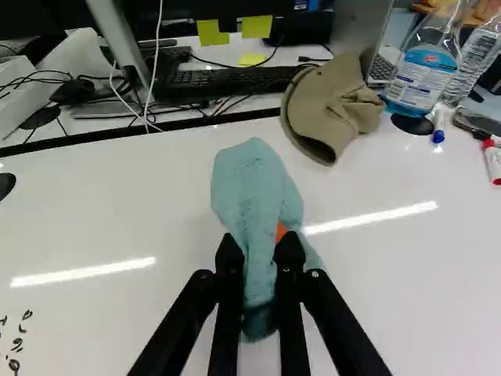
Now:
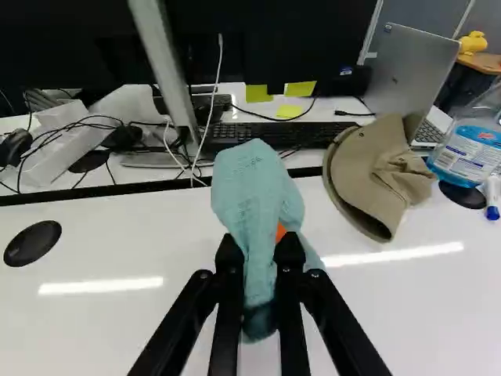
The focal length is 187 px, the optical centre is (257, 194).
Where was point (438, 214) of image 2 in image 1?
[386, 141]
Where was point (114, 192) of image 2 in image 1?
[68, 142]
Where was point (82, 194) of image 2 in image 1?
[34, 148]
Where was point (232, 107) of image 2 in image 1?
[192, 58]
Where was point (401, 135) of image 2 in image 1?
[357, 72]
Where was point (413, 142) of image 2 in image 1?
[369, 80]
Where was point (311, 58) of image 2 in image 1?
out of view
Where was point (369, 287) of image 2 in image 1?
[313, 201]
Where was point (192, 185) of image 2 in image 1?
[147, 131]
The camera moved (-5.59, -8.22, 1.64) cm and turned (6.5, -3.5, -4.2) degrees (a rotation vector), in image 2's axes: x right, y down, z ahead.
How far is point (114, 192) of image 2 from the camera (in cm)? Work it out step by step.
In image 1: (68, 142)
Lens distortion: too large to triangulate
Depth by eye ≈ 39.1 cm
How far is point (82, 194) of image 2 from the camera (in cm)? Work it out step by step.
In image 1: (34, 148)
Lens distortion: too large to triangulate
Depth by eye ≈ 37.6 cm
